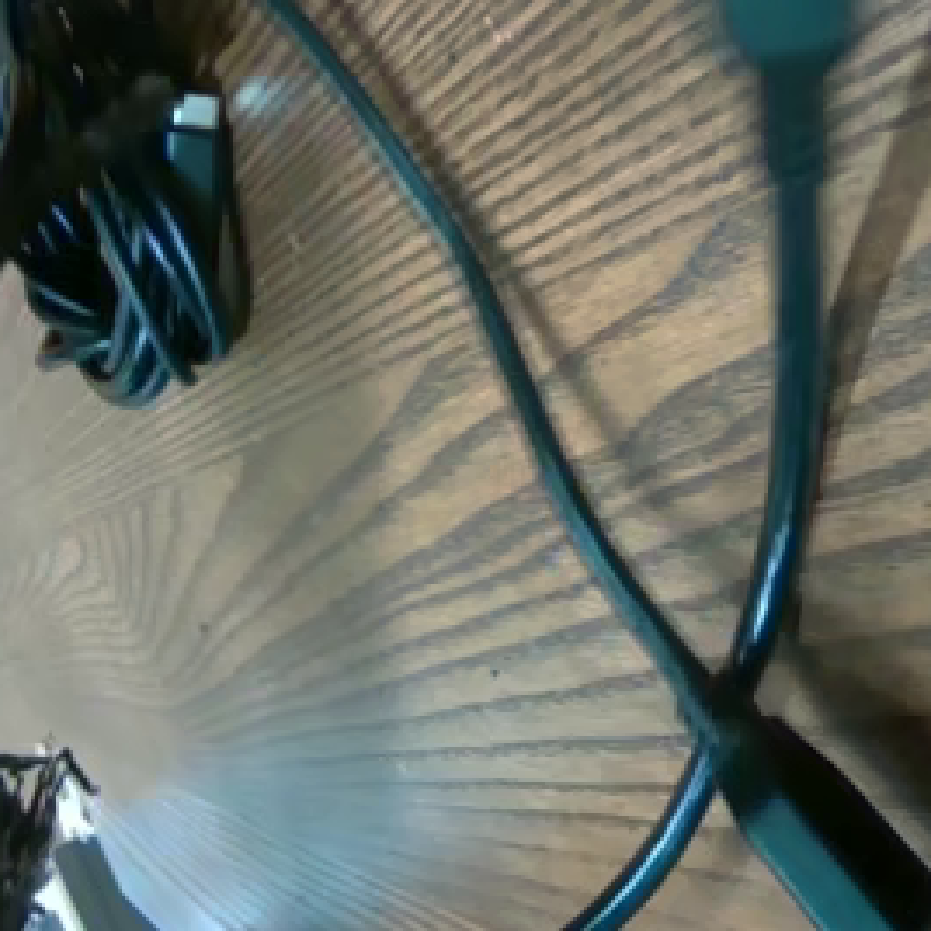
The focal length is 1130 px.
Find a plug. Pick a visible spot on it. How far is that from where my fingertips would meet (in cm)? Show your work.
Where the fingertips would meet: pixel (588, 832), depth ≈ 9.5 cm
Plug: pixel (866, 891), depth ≈ 12.6 cm
Forward = object depth − fingertip depth = 12.6 − 9.5 = 3.1 cm
Right of the fingertips ≈ 3.1 cm
Down from the fingertips ≈ 1.8 cm
Straight-line distance = √(forward² + right² + down²) = √(3.1² + 3.1² + 1.8²) = 4.7 cm
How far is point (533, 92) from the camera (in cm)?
13.7
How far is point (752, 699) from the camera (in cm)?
14.2
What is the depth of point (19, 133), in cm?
18.0
